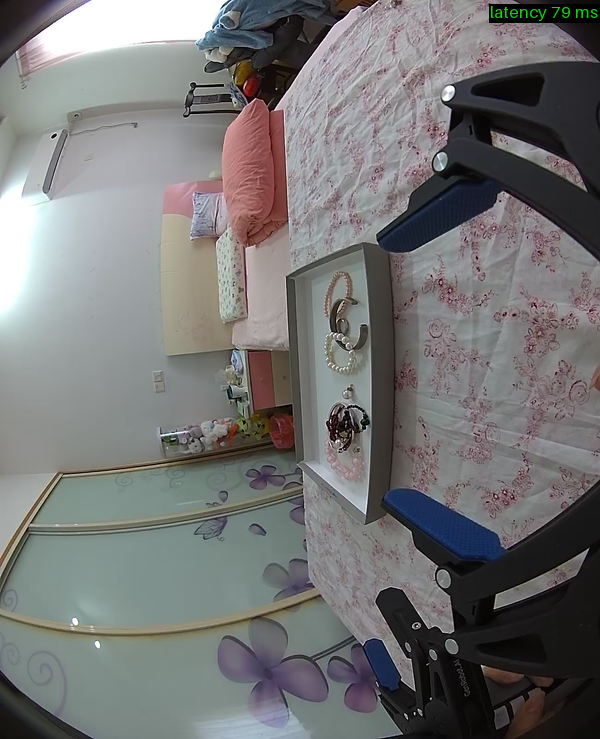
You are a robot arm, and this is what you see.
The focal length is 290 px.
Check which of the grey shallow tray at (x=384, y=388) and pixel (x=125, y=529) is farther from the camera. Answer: Pixel (x=125, y=529).
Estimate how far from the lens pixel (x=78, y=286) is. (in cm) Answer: Approx. 172 centimeters.
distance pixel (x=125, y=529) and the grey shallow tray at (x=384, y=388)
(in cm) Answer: Approx. 172 centimeters.
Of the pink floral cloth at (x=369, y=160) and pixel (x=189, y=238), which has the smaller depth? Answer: The pink floral cloth at (x=369, y=160).
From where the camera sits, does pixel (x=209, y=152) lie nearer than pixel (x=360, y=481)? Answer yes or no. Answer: No.
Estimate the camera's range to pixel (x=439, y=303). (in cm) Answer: Approx. 23 centimeters.
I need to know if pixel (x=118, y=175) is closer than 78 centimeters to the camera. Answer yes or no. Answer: No.
